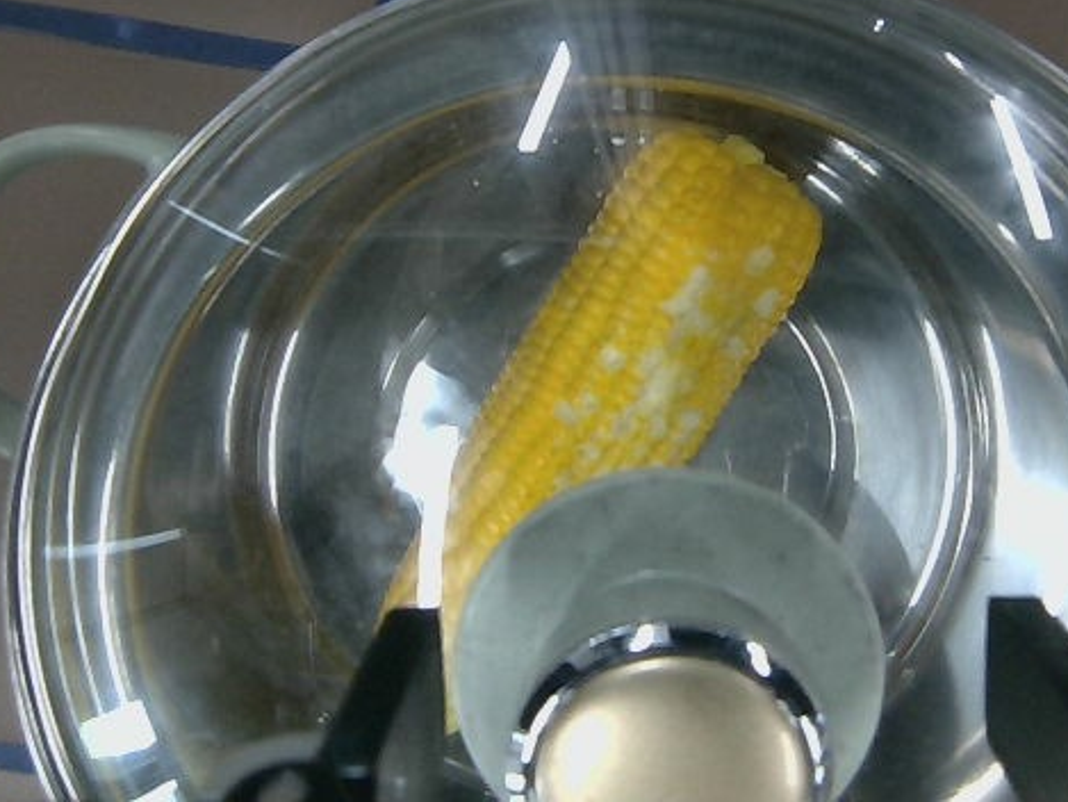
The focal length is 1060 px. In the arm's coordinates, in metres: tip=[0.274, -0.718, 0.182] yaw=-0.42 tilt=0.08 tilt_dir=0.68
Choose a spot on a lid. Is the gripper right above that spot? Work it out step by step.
Lid: pixel (1019, 431)
Spot straight below the gripper: (708, 636)
Gap right in the picture ≈ 0.089 m
Gap up in the picture ≈ 0.006 m
Picture right, in the arm's axes = (cos(yaw), sin(yaw)) = (cos(-0.42), sin(-0.42)) = (0.913, -0.408)
Picture up, in the arm's axes = (-sin(yaw), cos(yaw)) = (0.408, 0.913)
Move = gap right * picture right + gap up * picture up = 0.089 * (0.913, -0.408) + 0.006 * (0.408, 0.913) = (0.084, -0.031) m
Target = tip + move = (0.274, -0.718) + (0.084, -0.031) = (0.358, -0.749) m
Distance to move = sqrt(0.084^2 + (-0.031)^2) = 0.090 m
Lined up (within 0.02 m)? 0.090 >= 0.02, so no
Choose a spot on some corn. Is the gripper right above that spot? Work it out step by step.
Corn: pixel (688, 267)
Spot straight below the gripper: (708, 636)
Gap right in the picture ≈ 0.004 m
Gap up in the picture ≈ 0.051 m
Picture right, in the arm's axes = (cos(yaw), sin(yaw)) = (cos(-0.42), sin(-0.42)) = (0.913, -0.408)
Picture up, in the arm's axes = (-sin(yaw), cos(yaw)) = (0.408, 0.913)
Move = gap right * picture right + gap up * picture up = 0.004 * (0.913, -0.408) + 0.051 * (0.408, 0.913) = (0.024, 0.045) m
Target = tip + move = (0.274, -0.718) + (0.024, 0.045) = (0.298, -0.673) m
Distance to move = sqrt(0.024^2 + 0.045^2) = 0.051 m
Lined up (within 0.02 m)? 0.051 >= 0.02, so no
